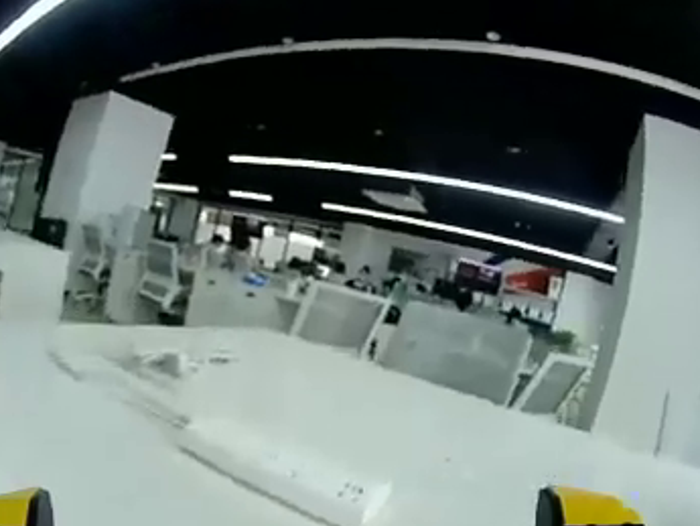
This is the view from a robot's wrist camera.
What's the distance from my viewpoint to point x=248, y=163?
506 cm
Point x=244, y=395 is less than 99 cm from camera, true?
yes
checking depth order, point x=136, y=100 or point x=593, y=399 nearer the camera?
point x=593, y=399
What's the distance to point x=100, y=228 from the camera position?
390 cm
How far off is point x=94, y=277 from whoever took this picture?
378 cm
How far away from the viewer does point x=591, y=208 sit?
413 cm
